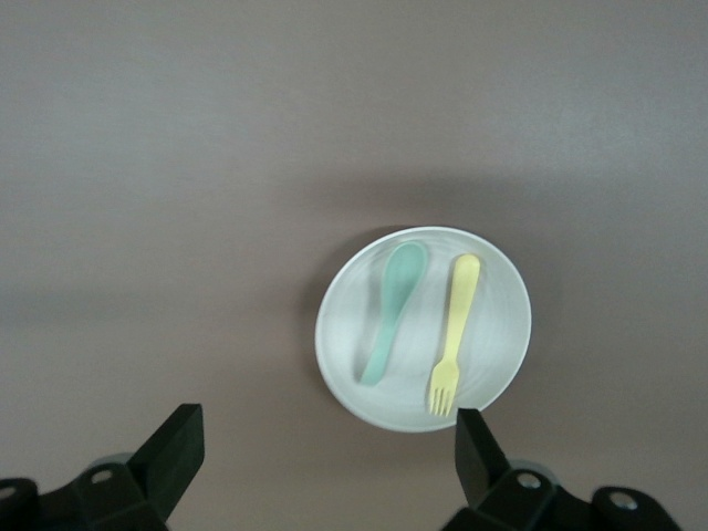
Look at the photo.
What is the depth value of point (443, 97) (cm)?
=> Approximately 36.2 centimetres.
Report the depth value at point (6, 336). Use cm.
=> Approximately 36.8 centimetres.
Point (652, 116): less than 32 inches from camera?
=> Yes.
